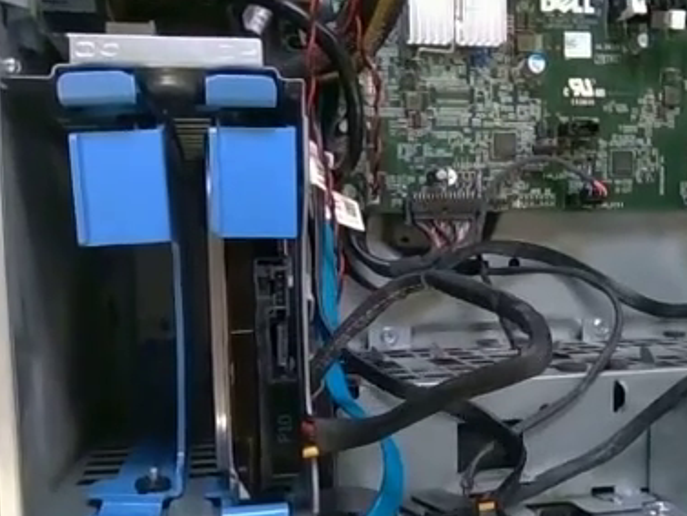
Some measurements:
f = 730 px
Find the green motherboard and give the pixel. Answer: (x=571, y=77)
